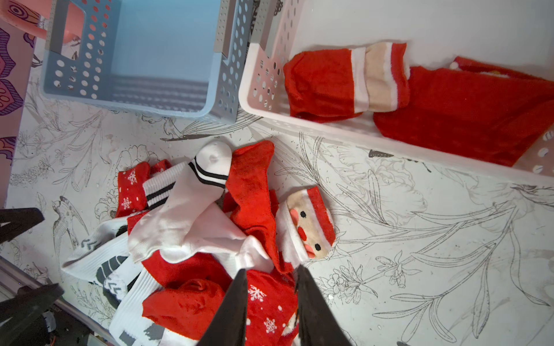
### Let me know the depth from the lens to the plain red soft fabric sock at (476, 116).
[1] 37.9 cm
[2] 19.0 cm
[2]

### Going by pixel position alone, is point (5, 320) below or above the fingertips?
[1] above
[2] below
[2]

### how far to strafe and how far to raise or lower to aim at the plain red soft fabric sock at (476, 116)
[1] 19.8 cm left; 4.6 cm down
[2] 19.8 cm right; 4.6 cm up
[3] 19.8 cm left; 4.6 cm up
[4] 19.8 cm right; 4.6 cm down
[2]

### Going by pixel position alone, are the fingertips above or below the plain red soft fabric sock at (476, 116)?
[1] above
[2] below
[2]

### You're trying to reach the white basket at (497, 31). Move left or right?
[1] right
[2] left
[1]

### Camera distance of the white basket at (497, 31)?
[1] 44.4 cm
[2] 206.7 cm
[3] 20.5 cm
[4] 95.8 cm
[3]

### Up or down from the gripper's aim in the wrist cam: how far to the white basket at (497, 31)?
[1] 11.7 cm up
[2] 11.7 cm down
[1]

